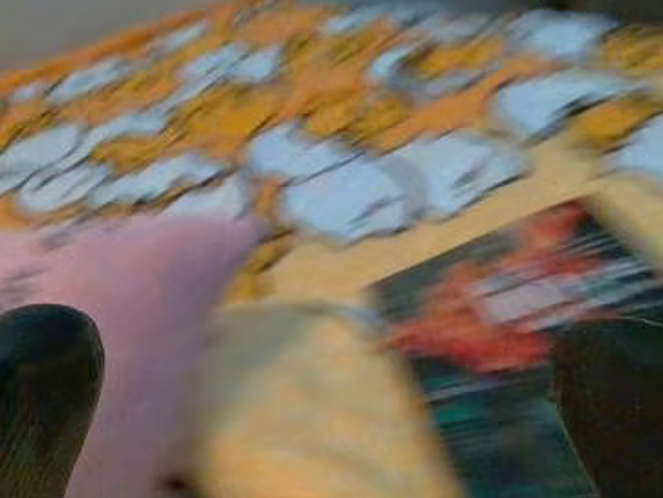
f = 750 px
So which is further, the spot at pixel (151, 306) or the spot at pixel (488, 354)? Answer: the spot at pixel (488, 354)
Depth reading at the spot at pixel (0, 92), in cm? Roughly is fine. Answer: 108 cm
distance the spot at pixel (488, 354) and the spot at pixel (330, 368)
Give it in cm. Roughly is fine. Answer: 8 cm
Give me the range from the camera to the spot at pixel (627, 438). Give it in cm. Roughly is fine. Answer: 9 cm
